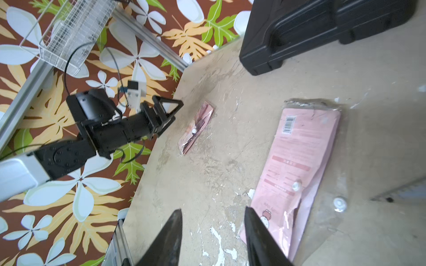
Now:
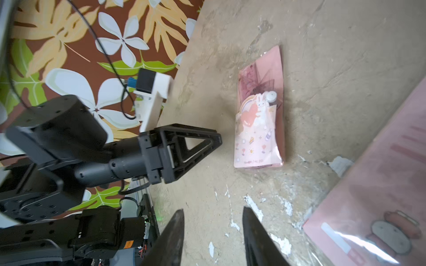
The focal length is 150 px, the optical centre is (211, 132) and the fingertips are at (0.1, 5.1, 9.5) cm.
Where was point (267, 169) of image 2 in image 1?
[221, 205]
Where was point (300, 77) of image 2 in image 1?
[231, 146]
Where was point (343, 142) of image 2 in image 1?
[252, 181]
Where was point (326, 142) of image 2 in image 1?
[245, 182]
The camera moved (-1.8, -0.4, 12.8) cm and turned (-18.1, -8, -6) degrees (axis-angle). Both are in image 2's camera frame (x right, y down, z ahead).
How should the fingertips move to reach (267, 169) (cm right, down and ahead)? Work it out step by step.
Match in image 1: (221, 205)
Lens distortion: small
Without the rotation = (221, 205) rotated by (18.1, 8, 6) degrees = (236, 155)
Shift in x = 236 - 267 = -31 px
Pixels from centre = 236 - 211 = 25 px
Depth = (focal length · move right - pixels from centre · move ahead) / shift = (150 · (-1.8) - 25 · 12.8) / (-31) = (-270 - 320) / (-31) = -590 / (-31) = 19.0 cm
Right of the camera ≈ 7.1 cm
Down from the camera ≈ 4.4 cm
Offset = (right, down, depth) - fingertips = (7.1, 4.4, 19.0) - (0.1, 5.1, 9.5) = (7.0, -0.7, 9.5) cm
Is that point where the fingertips would close? no
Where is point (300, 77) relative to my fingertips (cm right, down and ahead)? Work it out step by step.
Match in image 1: (231, 146)
Lens distortion: small
Without the rotation = (231, 146) rotated by (18.1, 8, 6) degrees = (254, 101)
Shift in x = 254 - 300 = -46 px
Pixels from centre = 254 - 211 = 43 px
Depth = (focal length · move right - pixels from centre · move ahead) / shift = (150 · (-1.8) - 43 · 12.8) / (-46) = (-270 - 550.4) / (-46) = -820.4 / (-46) = 17.8 cm
Right of the camera ≈ 10.5 cm
Down from the camera ≈ -6.1 cm
Offset = (right, down, depth) - fingertips = (10.5, -6.1, 17.8) - (0.1, 5.1, 9.5) = (10.4, -11.2, 8.3) cm
Is that point where the fingertips would close? no
